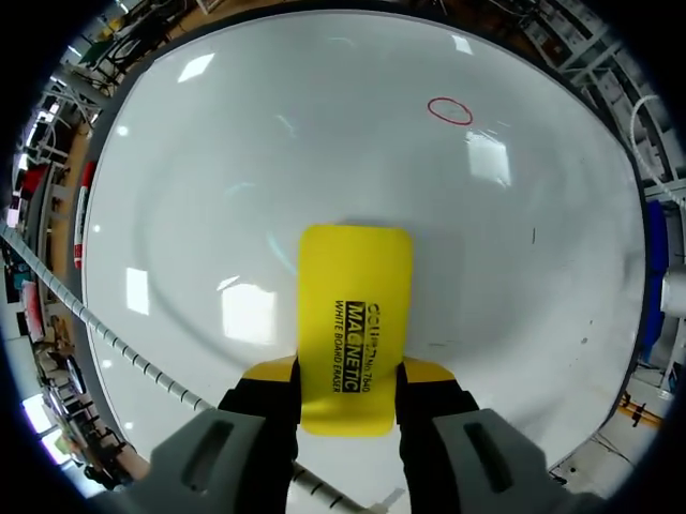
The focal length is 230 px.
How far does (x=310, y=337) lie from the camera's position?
0.093 metres

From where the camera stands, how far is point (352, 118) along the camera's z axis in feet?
0.399

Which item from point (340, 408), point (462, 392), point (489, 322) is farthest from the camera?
point (489, 322)

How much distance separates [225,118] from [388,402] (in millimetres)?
208

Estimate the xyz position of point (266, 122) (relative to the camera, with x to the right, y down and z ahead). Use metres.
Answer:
(-0.055, -0.093, 0.122)

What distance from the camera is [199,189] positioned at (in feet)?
0.399

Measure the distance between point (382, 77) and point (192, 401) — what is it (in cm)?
28.4

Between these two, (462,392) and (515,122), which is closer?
(462,392)

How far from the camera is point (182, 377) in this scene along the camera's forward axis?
4.72 inches

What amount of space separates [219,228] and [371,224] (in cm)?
9.2

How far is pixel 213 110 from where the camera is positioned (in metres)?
0.123

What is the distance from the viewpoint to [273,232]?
0.121 meters

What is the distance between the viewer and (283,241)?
0.396ft

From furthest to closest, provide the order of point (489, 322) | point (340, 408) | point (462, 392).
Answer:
point (489, 322) → point (340, 408) → point (462, 392)

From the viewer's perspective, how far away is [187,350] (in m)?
0.120

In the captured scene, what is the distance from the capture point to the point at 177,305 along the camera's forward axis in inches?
4.75

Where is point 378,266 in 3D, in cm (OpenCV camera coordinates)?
(1.3, 0.2, 9.6)

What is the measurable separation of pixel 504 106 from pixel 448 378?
20.6cm

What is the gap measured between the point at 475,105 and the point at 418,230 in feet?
0.389

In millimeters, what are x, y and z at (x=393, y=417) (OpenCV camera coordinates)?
(23, 79, 94)

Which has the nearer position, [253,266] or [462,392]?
[462,392]

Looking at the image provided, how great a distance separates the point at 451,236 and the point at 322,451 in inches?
6.70

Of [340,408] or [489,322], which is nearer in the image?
[340,408]
